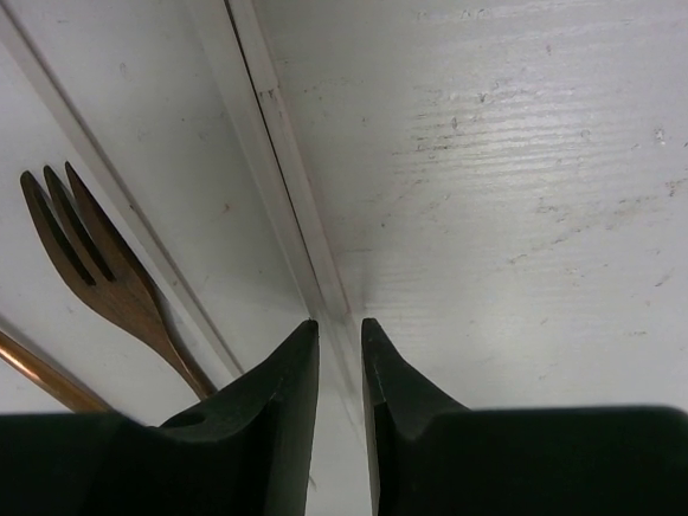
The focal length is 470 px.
Question: Between the spot at pixel column 177, row 457 and the copper fork seen at column 94, row 259, which is at greater depth?
Answer: Between the spot at pixel column 177, row 457 and the copper fork seen at column 94, row 259, the one lying at greater depth is the copper fork seen at column 94, row 259.

Question: What's the range from the camera to the thin white stick seen at column 285, row 171?
Answer: The thin white stick seen at column 285, row 171 appears at a camera distance of 4.9 inches.

Question: How far is the tabletop seen at column 508, row 160 from me, looking through this camera?
Answer: From the viewpoint of this photo, the tabletop seen at column 508, row 160 is 4.7 inches away.

